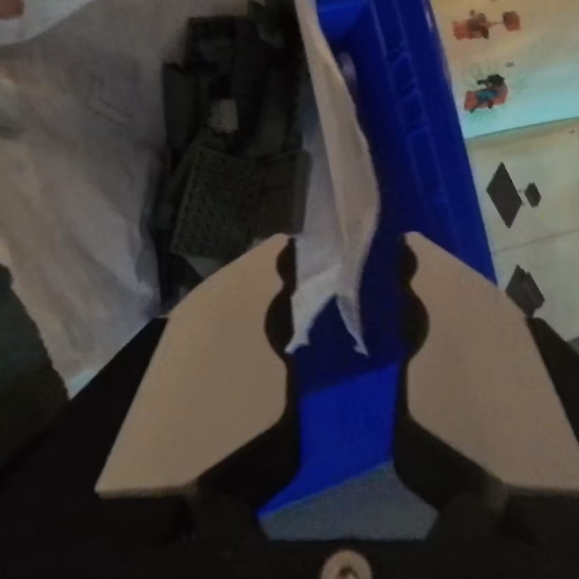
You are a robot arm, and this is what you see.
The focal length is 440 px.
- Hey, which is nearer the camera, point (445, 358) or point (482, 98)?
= point (445, 358)
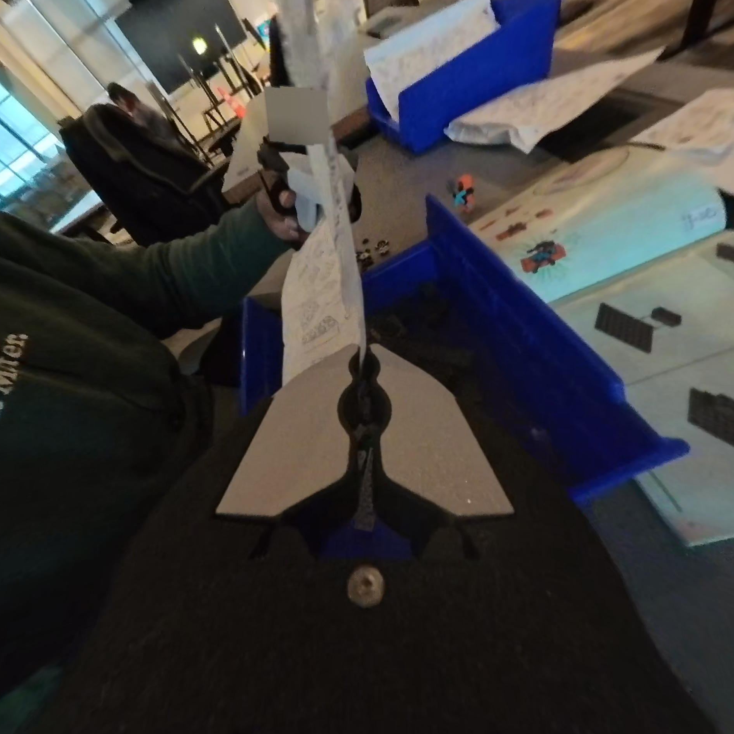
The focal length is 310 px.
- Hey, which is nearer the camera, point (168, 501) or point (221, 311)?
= point (168, 501)
